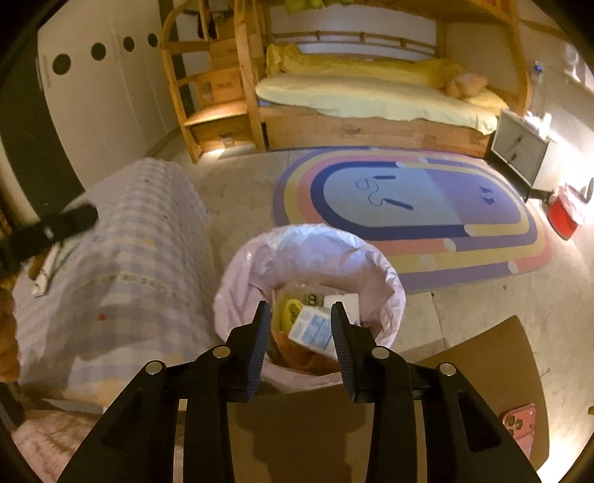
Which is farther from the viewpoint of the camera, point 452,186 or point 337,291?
point 452,186

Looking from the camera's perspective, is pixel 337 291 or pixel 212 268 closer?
pixel 337 291

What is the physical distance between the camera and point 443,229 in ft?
2.46

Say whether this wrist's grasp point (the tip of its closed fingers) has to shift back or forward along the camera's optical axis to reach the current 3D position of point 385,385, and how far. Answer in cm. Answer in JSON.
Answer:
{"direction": "back", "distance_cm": 7.0}

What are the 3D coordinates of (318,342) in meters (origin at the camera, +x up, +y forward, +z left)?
(-0.144, 0.351, -0.030)

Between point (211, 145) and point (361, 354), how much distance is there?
159.0 cm

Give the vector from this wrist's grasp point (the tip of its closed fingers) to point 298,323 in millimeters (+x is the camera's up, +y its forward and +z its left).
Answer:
(-84, 251, 4)

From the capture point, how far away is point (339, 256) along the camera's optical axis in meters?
0.42

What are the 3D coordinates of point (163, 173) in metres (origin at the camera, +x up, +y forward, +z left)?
(0.165, 0.395, 0.283)

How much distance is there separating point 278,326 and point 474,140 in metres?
1.61

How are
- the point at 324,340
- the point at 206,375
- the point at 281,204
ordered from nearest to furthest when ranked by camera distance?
the point at 206,375
the point at 324,340
the point at 281,204

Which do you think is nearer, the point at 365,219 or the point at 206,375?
the point at 206,375

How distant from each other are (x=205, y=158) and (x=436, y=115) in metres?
1.47

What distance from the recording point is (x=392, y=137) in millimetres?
1126

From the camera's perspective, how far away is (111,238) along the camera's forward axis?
21.9 centimetres

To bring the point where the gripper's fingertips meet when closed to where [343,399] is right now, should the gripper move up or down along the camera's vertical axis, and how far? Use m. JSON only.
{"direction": "down", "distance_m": 0.121}

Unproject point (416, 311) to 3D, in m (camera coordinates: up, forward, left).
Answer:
(-0.161, 0.566, -0.324)

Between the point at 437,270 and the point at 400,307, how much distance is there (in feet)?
1.52

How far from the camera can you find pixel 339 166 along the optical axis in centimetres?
106.8

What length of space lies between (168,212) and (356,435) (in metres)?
0.42

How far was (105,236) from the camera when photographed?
22.1cm

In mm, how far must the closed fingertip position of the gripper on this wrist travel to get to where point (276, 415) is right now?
158

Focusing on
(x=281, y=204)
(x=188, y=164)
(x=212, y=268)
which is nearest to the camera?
(x=212, y=268)

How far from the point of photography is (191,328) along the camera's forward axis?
24.6 cm

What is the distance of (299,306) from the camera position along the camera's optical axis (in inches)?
16.68

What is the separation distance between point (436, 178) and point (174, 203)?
113.4cm

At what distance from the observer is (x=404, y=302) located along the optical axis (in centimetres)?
29.4
